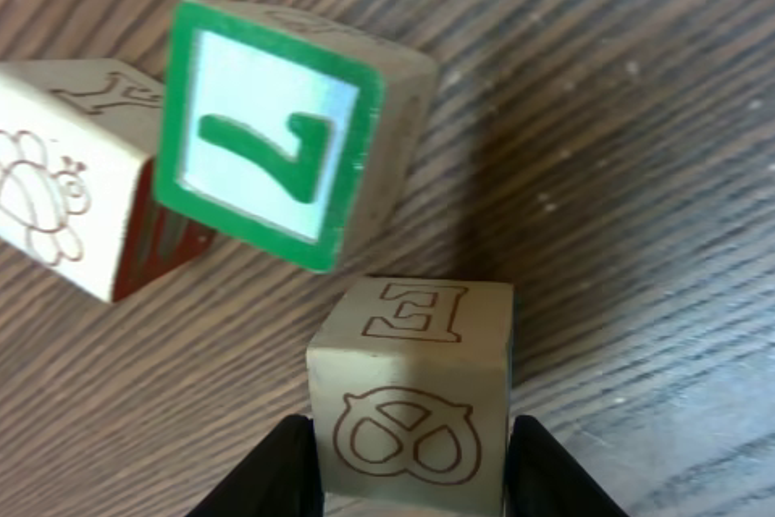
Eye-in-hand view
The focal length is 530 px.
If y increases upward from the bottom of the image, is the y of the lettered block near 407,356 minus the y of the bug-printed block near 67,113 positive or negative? Negative
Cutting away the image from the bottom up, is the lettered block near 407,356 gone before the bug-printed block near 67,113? Yes
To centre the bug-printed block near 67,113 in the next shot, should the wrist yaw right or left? Left
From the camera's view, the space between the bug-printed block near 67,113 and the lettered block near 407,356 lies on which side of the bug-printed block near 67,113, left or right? Right
